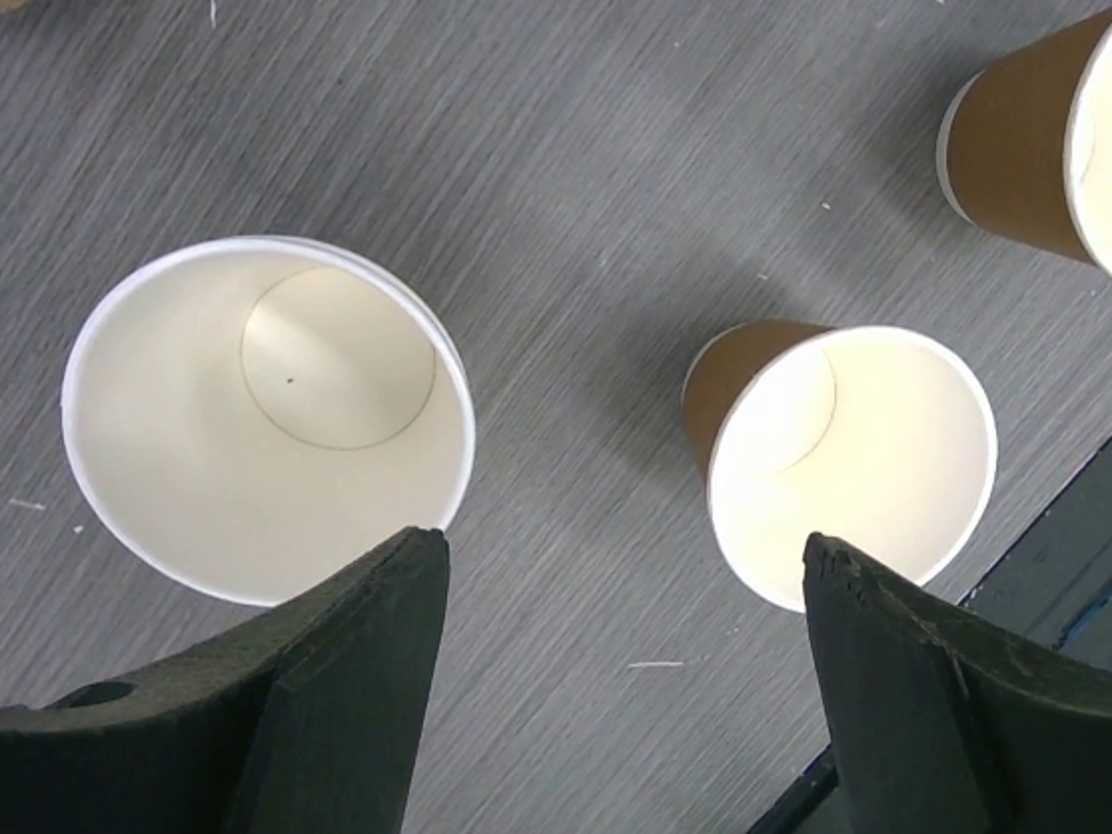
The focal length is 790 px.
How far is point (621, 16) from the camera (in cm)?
25.8
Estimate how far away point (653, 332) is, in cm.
29.4
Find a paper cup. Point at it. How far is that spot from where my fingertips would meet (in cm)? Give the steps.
Where the fingertips would meet: at (622, 545), depth ≈ 14.9 cm
Paper cup: at (268, 414), depth ≈ 25.7 cm
Ahead = object depth − fingertip depth = 25.7 − 14.9 = 10.8 cm
Right of the fingertips ≈ -11.9 cm
Down from the fingertips ≈ -3.0 cm
Straight-line distance = √(ahead² + right² + down²) = √(10.8² + (-11.9)² + (-3.0)²) = 16.3 cm
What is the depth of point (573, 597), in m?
0.32
